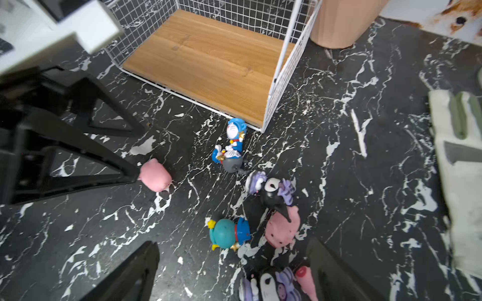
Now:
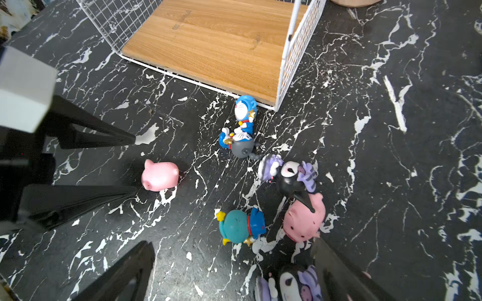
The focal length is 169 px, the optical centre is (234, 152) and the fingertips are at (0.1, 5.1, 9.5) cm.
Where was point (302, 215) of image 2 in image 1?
[281, 225]
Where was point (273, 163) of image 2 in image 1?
[258, 179]
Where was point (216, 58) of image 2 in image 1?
[211, 80]
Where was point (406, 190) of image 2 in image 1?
[364, 206]
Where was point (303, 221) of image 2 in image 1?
[282, 229]
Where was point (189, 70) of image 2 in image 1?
[186, 90]
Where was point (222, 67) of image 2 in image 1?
[216, 89]
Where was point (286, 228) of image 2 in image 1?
[267, 236]
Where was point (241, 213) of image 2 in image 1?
[229, 222]
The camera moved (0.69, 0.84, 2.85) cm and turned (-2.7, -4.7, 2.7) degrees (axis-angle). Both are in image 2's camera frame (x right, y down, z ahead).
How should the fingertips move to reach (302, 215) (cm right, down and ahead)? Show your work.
Match in image 1: (281, 225)
Lens distortion: small
Corrected for the turn = (281, 225) rotated by (2.7, 4.7, -2.7) degrees = (299, 215)
Parallax in x = 299 − 302 = -3 px, too small to triangulate
Estimated depth ≈ 16.0 cm
Right of the camera ≈ 6.5 cm
Down from the camera ≈ 5.6 cm
Offset = (right, down, depth) − fingertips = (6.5, 5.6, 16.0) − (0.1, 5.1, 9.5) = (6.4, 0.5, 6.5) cm
Between the fingers? no
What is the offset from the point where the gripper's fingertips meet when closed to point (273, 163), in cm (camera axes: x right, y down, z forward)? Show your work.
Match in image 1: (258, 179)
Lens distortion: small
Corrected for the turn = (258, 179) rotated by (2.7, 4.7, -2.7) degrees = (273, 170)
Parallax in y = 170 − 163 = 7 px, too small to triangulate
Estimated depth ≈ 17.7 cm
Right of the camera = (x − centre x) × depth ÷ focal length = (273 − 234) × 17.7 ÷ 169 = 4.1 cm
Down from the camera = (y − centre y) × depth ÷ focal length = (163 − 152) × 17.7 ÷ 169 = 1.2 cm
Offset = (right, down, depth) − fingertips = (4.1, 1.2, 17.7) − (0.1, 5.1, 9.5) = (4.0, -3.9, 8.2) cm
Between the fingers? no
